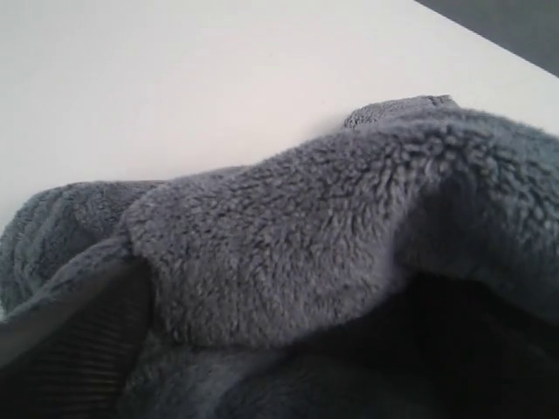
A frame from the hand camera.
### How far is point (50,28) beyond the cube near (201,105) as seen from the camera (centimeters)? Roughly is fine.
I don't see the cube anywhere in the frame.

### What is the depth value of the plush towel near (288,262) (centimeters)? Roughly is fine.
9 cm

